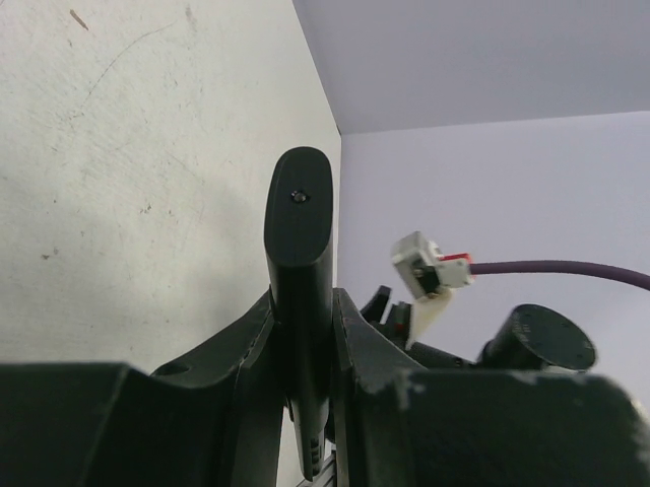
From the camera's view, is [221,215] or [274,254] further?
[221,215]

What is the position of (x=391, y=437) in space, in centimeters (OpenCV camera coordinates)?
(0.5, 1.5, 3.0)

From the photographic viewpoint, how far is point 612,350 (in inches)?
29.41

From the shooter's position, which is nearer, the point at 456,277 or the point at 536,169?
the point at 456,277

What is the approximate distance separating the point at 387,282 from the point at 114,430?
86.6 centimetres

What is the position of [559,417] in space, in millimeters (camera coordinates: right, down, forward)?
(20, 14, 33)

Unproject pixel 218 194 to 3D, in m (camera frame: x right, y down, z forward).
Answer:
(-0.096, -0.050, 0.367)

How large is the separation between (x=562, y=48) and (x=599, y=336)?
1.785 ft

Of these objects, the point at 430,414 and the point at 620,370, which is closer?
the point at 430,414

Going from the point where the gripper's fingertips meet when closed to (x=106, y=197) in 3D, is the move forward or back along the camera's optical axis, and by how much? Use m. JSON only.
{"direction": "forward", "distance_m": 0.084}

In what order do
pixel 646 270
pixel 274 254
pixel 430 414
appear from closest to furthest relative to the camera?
pixel 430 414 < pixel 274 254 < pixel 646 270

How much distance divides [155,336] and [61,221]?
0.10 meters

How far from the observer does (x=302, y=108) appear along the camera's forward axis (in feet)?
2.12

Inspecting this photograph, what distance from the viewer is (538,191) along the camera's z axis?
86.7cm

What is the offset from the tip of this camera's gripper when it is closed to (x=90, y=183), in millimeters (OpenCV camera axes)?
(-126, -54, 73)

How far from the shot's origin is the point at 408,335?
0.30m

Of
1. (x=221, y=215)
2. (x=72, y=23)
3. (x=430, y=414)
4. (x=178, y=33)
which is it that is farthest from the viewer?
(x=221, y=215)

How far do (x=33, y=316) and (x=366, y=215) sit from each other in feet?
2.62

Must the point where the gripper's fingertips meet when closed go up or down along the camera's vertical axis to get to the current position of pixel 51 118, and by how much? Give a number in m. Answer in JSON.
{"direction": "up", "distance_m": 0.083}

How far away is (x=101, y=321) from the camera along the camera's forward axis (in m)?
0.23

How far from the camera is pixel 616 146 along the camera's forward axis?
2.812 ft

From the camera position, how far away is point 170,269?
0.29 meters

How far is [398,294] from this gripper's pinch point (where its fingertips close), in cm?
74.2

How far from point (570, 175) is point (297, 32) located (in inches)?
25.67

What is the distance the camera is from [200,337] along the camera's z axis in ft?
1.09

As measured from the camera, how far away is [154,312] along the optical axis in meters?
0.28

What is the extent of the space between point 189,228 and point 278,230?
0.26 meters
